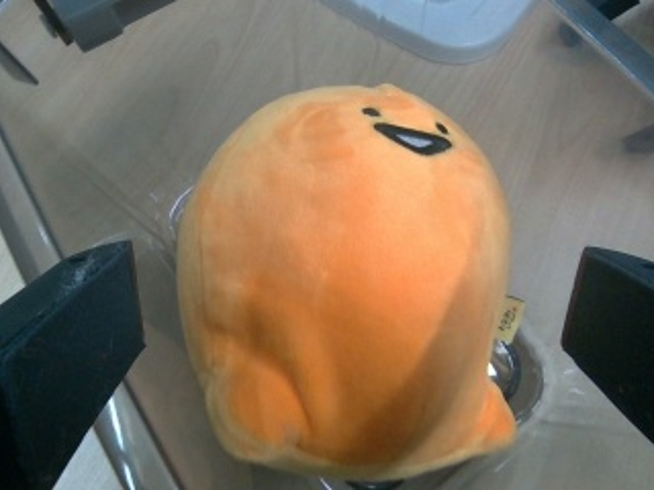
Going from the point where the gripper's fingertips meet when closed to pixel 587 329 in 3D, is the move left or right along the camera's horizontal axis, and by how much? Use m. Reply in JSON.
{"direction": "right", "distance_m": 0.046}

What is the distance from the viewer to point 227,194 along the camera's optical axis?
0.454 feet

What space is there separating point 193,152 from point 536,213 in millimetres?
197

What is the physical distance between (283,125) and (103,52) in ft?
0.667

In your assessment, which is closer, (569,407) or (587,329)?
(587,329)

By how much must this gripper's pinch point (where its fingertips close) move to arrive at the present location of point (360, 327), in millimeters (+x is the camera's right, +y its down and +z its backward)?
(4, 15, -7)

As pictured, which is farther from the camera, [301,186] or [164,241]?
[164,241]

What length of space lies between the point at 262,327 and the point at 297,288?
1.5 cm

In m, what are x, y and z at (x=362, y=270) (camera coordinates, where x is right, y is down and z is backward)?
(0.010, 0.007, -0.121)

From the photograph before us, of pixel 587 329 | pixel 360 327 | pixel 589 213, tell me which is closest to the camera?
pixel 587 329

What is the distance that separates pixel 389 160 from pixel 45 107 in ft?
0.785

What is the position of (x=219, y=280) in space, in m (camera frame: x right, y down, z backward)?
(-0.032, 0.011, -0.131)

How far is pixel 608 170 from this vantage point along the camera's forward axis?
0.257m

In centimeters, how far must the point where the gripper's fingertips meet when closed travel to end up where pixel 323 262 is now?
1.2

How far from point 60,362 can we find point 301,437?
0.255ft

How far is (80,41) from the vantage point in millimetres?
143

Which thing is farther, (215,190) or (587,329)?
(215,190)

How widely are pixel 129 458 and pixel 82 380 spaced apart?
0.163 metres

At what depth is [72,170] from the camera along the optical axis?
251 millimetres

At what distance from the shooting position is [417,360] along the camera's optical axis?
12.1 centimetres

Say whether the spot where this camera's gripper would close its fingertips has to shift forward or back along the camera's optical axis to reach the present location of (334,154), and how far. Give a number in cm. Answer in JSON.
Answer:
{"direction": "forward", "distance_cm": 2.0}

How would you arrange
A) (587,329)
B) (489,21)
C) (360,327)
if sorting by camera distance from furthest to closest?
(489,21), (360,327), (587,329)

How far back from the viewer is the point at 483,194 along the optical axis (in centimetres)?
14.2

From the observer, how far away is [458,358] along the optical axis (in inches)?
4.97

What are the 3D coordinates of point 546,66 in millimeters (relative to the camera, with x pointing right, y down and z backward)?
(136, -111, -280)

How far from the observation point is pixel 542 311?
9.09 inches

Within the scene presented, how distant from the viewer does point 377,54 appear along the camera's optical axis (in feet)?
0.919
